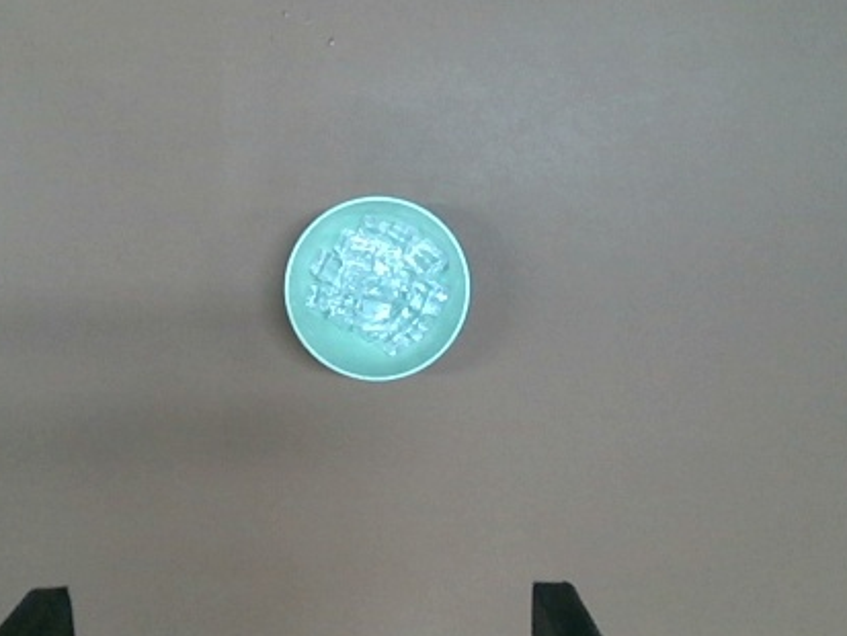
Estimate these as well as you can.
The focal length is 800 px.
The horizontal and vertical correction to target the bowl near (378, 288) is 0.032 m right and 0.026 m up.
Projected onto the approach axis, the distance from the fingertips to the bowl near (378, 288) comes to 0.444 m.
